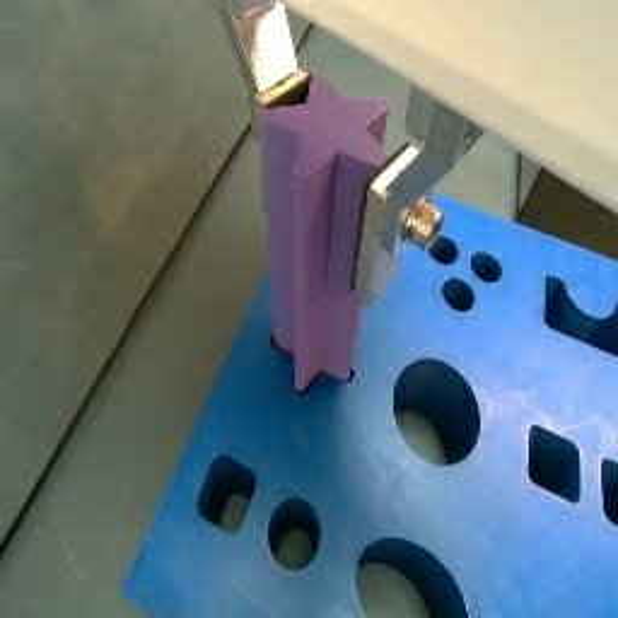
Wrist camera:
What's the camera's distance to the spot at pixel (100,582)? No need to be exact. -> 20 cm
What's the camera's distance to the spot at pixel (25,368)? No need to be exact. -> 21 cm
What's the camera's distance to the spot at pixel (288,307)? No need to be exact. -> 17 cm
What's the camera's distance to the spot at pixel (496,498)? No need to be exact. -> 17 cm
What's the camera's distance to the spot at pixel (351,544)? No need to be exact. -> 16 cm
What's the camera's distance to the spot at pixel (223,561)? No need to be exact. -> 16 cm
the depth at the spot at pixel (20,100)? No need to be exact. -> 22 cm
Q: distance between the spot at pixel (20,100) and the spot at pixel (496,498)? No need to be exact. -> 30 cm
